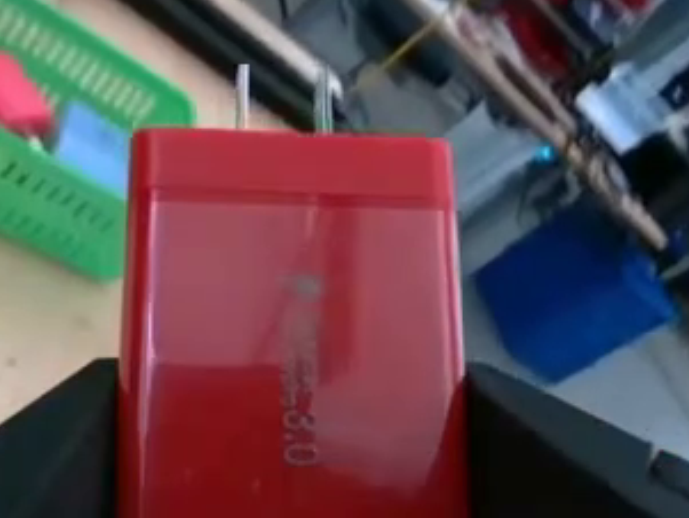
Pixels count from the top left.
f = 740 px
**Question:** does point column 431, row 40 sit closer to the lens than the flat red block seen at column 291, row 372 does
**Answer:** No

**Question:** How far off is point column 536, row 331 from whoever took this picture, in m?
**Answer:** Around 3.288m

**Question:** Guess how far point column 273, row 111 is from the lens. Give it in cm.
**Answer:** Around 62.4cm

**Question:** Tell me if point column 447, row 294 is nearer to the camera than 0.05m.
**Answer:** No

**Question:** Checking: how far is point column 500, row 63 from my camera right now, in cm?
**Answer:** Around 258.0cm

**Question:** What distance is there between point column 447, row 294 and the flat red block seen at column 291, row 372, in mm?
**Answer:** Around 23mm

